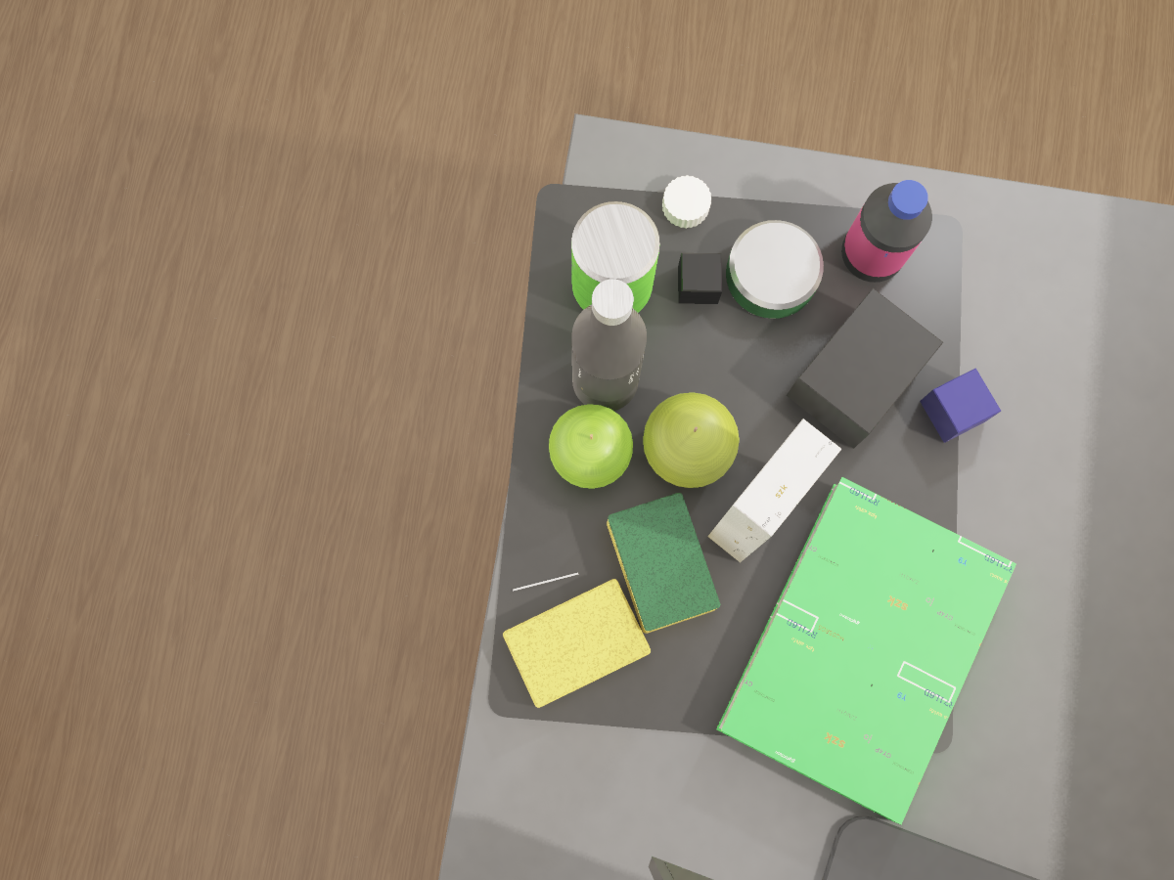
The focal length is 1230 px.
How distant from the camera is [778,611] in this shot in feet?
3.409

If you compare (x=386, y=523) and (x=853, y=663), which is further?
(x=386, y=523)

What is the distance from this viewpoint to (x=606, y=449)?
3.397 ft

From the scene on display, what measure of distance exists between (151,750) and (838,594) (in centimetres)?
127.5

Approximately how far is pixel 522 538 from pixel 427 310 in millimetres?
1025

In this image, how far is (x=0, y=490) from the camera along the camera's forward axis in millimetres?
1973

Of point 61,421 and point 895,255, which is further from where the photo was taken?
point 61,421

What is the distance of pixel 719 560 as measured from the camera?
1.082 meters

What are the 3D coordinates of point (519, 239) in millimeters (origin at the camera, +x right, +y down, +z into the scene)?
(-113, -339, 2069)

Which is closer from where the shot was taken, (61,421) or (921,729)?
(921,729)

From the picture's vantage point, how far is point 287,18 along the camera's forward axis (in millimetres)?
2151

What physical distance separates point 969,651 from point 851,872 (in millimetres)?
208

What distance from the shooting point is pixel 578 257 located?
1025 mm

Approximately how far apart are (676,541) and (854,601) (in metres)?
0.159

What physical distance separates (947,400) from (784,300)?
16.7 cm

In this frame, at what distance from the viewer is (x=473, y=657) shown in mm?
1925

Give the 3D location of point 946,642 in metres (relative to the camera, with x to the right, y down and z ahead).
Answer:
(0.303, 0.171, 1.035)

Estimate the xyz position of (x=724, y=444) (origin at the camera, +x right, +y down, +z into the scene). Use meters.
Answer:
(0.116, 0.004, 1.034)

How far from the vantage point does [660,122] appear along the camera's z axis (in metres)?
2.116

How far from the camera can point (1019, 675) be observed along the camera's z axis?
106.5 cm

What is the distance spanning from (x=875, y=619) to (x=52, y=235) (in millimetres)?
1614
